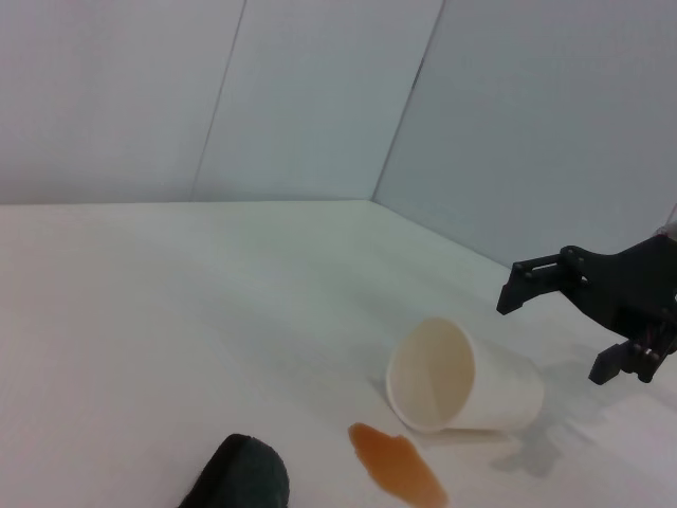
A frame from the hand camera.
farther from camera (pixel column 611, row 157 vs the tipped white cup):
pixel column 611, row 157
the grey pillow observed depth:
no grey pillow in view
